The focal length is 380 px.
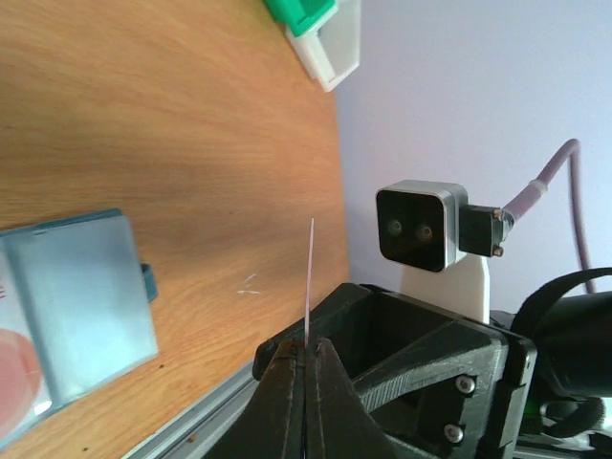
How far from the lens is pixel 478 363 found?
0.149 metres

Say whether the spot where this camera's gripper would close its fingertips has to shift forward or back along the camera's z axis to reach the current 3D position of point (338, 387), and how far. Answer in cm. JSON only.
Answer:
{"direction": "back", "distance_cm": 2.8}

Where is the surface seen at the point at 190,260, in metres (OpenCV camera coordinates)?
(-0.096, 0.029, 0.320)

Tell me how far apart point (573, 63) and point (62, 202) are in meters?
0.747

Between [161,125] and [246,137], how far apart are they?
129mm

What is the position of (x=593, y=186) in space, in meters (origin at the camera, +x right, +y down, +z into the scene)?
(0.476, -0.065, 0.608)

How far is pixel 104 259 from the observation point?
0.726 feet

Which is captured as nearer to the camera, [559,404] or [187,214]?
[559,404]

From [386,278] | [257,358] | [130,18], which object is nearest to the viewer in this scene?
[257,358]

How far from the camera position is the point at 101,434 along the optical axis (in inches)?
9.17

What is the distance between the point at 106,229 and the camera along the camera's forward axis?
224 mm

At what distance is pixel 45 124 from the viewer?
0.698 feet

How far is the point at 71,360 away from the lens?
0.666ft

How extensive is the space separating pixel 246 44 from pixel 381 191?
314 millimetres

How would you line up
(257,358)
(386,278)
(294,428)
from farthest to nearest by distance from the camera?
(386,278)
(257,358)
(294,428)

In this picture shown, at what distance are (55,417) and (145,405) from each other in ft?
0.219

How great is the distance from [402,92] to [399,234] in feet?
1.953

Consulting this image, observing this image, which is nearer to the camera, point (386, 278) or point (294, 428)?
point (294, 428)

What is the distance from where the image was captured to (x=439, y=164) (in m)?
0.698

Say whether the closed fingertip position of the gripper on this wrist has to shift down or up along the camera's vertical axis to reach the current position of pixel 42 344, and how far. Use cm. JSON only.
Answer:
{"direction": "down", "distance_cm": 2.7}

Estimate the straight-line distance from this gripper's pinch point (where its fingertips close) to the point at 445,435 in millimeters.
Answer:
98

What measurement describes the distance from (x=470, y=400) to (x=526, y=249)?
592 mm

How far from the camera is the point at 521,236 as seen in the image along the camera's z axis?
2.127ft

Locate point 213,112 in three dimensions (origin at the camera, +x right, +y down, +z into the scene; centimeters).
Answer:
(-8.6, -11.1, 36.2)

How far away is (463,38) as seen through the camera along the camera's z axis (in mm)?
669

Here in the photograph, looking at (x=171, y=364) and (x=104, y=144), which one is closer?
(x=104, y=144)

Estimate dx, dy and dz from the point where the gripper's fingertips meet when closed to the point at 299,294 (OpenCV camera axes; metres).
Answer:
(-0.005, 0.060, 0.426)
